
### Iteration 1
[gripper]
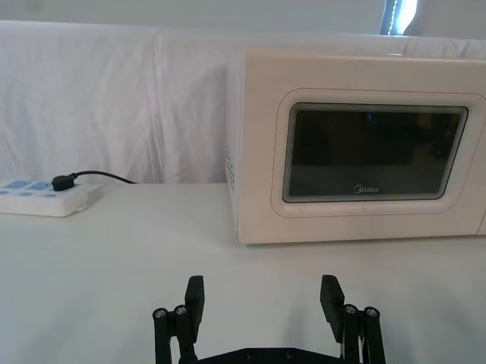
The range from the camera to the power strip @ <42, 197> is 18.8 inches.
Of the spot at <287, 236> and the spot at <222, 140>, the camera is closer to the spot at <287, 236>.

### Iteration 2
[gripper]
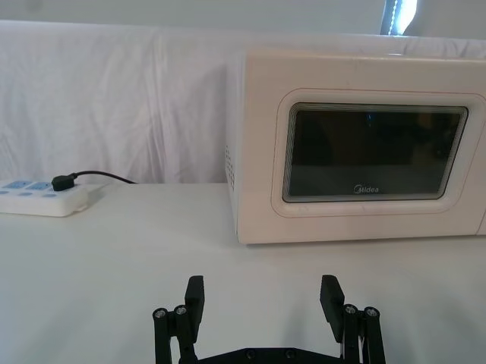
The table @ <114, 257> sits 15.2 inches from the camera.
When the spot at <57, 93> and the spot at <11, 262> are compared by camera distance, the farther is the spot at <57, 93>.
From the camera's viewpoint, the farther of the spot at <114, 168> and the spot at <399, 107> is the spot at <114, 168>.

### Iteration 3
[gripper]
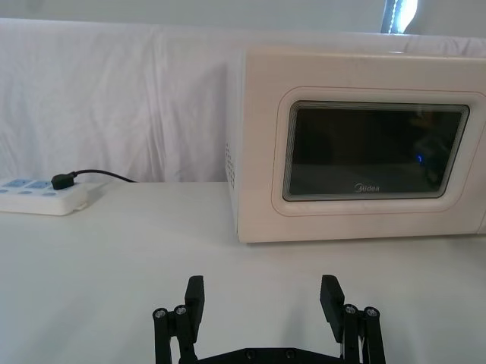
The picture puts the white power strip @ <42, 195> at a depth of 18.7 inches.
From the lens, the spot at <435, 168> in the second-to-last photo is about 15.6 inches away.

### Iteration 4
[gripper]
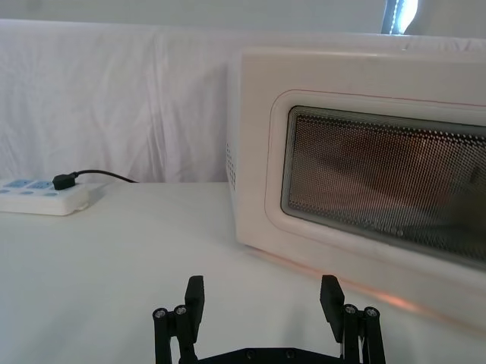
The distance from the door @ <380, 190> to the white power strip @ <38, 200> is 19.6 inches.
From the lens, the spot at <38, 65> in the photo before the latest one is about 22.9 inches away.
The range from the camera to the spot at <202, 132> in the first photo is 26.1 inches.
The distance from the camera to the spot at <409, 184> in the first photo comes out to 15.8 inches.
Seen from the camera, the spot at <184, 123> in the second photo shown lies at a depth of 25.6 inches.
